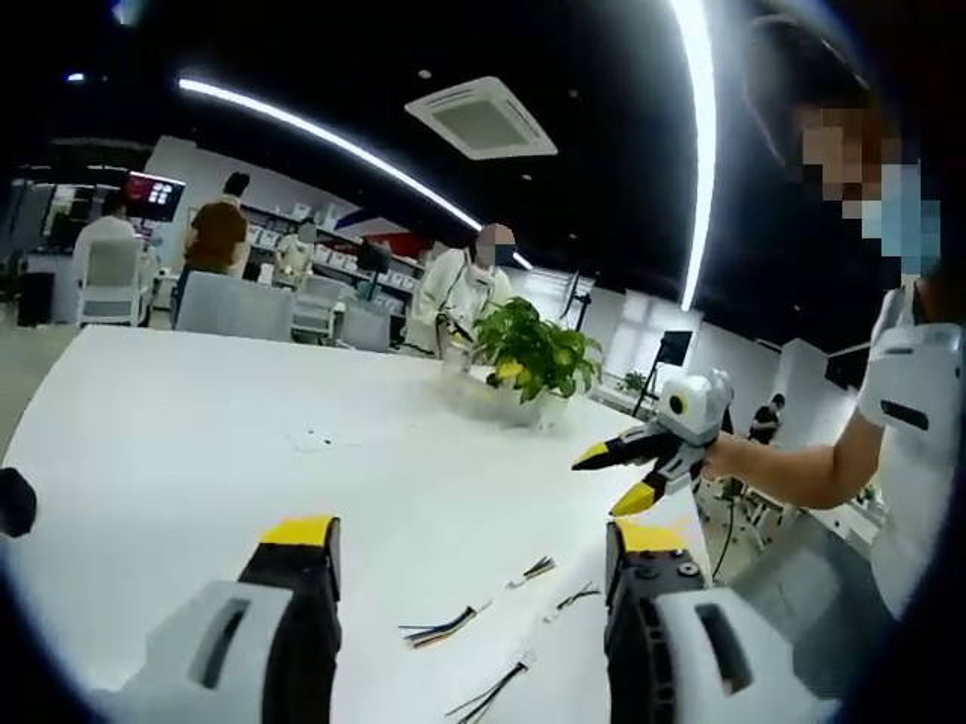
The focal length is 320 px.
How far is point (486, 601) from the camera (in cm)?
23.3
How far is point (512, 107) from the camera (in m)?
1.703
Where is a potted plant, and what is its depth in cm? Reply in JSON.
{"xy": [535, 355], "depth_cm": 80.0}
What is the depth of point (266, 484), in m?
0.272
